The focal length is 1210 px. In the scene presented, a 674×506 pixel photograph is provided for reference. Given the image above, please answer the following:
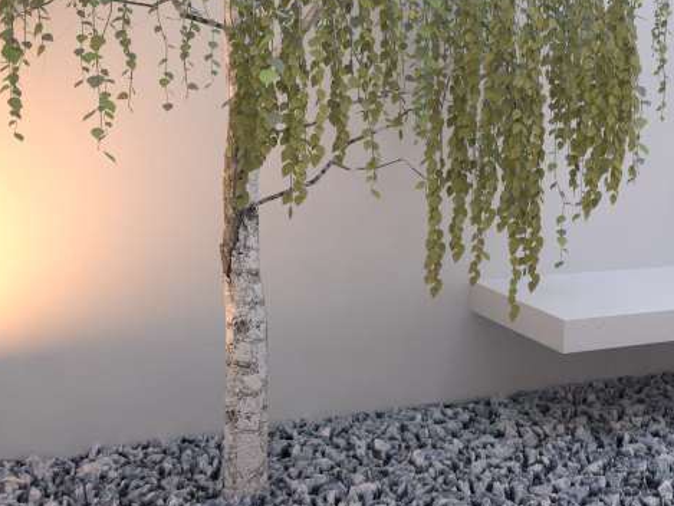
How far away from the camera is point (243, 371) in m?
3.46

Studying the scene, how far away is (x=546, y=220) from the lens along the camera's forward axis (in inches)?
169

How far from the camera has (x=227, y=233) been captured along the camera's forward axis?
3439 millimetres

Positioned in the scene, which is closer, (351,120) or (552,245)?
(351,120)

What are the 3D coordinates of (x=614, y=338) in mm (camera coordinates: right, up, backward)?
(792, -262, -3672)

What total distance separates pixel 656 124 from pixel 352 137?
1091 mm

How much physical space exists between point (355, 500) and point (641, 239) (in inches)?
62.2

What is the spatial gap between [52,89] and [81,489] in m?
1.07

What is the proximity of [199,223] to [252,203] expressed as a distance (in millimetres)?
565

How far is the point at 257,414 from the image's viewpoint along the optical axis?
3.49 meters

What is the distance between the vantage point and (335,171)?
13.3 feet

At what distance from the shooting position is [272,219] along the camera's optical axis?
4.03 m

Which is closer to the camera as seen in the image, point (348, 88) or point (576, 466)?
point (348, 88)

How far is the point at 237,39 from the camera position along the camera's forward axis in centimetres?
258

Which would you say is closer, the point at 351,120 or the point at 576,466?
the point at 576,466

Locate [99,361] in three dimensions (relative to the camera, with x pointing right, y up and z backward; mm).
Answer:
(-617, -308, -3960)

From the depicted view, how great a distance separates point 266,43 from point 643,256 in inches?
90.5

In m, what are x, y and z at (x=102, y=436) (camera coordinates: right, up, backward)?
(-0.61, -0.53, -4.00)

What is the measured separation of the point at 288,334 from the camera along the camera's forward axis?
13.5ft

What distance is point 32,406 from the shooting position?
3.93 meters

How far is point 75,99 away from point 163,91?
8.5 inches

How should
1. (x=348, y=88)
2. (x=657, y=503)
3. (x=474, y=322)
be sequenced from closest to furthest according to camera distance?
(x=348, y=88)
(x=657, y=503)
(x=474, y=322)

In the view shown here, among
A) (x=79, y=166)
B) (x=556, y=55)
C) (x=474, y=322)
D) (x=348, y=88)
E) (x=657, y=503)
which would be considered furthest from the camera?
(x=474, y=322)
